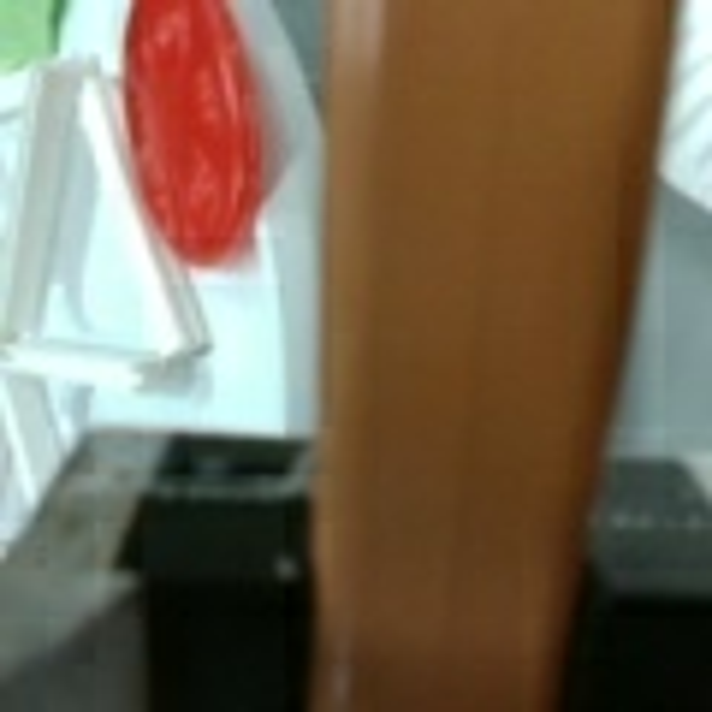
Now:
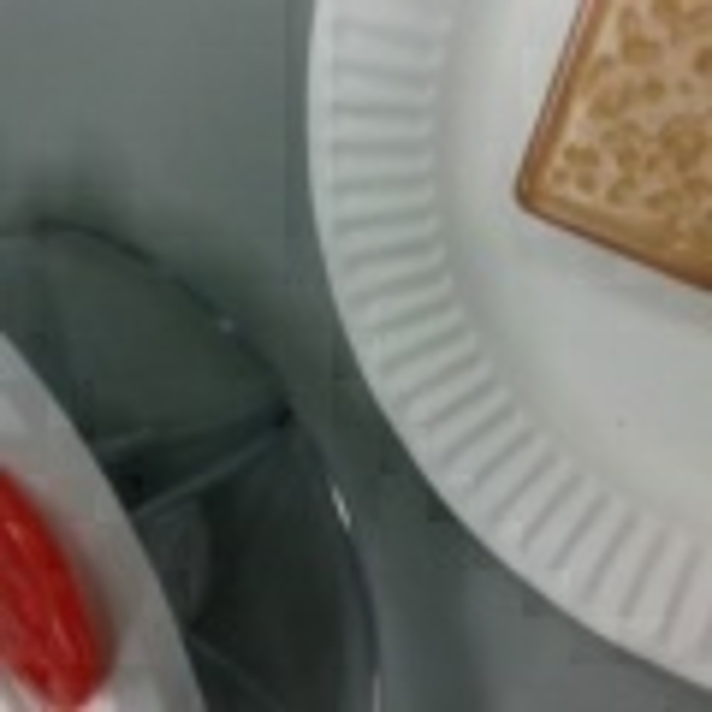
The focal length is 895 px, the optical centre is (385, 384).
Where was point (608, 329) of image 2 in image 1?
out of view
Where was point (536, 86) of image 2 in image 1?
out of view
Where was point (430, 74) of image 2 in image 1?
out of view
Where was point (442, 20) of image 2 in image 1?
out of view
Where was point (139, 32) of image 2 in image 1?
out of view
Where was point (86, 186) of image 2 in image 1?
out of view
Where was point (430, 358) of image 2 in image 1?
out of view
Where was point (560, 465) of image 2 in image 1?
out of view
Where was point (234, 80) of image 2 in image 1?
out of view
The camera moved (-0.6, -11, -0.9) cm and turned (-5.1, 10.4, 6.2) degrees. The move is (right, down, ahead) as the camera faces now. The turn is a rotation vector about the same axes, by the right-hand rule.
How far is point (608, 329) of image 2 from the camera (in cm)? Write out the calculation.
Same point in image 1: out of view, so can't triangulate
Estimated depth ≈ 20.4 cm
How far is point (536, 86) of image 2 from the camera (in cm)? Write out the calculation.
Same point in image 1: out of view, so can't triangulate
Estimated depth ≈ 20.0 cm
